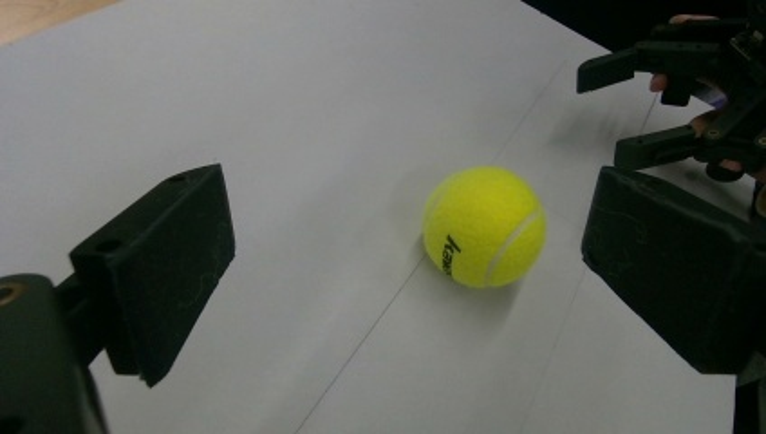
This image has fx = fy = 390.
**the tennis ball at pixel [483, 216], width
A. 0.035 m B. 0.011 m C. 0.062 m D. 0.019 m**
C.

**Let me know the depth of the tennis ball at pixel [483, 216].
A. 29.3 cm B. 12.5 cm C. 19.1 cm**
C.

